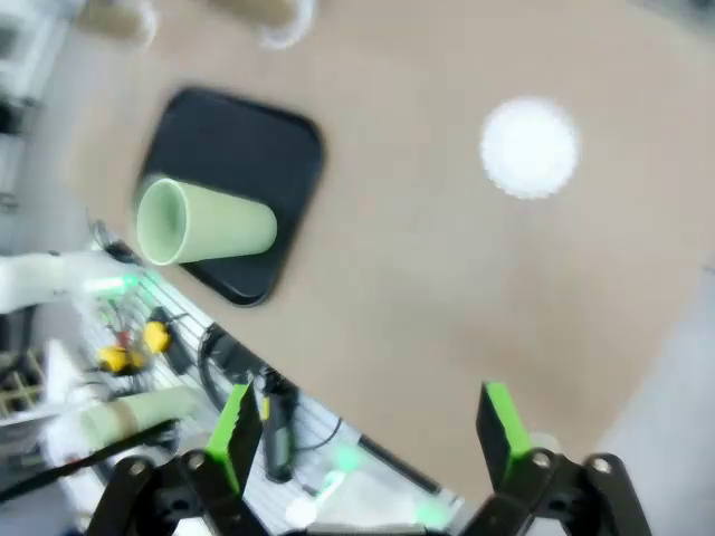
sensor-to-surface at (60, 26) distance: 2.351 m
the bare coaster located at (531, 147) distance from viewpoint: 0.369 m
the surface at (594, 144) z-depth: 0.340 m
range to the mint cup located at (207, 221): 0.376 m
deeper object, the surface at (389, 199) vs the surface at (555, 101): the surface at (389, 199)
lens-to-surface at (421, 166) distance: 0.419 m
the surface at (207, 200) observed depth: 0.383 m
